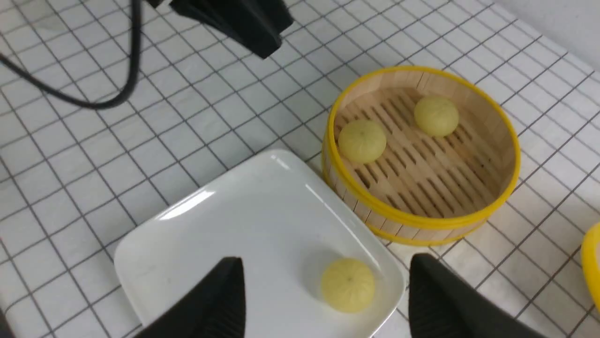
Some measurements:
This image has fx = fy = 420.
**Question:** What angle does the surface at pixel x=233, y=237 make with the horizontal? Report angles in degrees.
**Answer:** 1°

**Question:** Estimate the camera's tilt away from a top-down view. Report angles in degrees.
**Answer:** 33°

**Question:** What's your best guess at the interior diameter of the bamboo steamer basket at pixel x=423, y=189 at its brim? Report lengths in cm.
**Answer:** 21.6 centimeters

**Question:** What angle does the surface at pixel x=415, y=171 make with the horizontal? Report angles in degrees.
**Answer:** 0°

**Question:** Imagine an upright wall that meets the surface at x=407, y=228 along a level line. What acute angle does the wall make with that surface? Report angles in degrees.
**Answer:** 2°

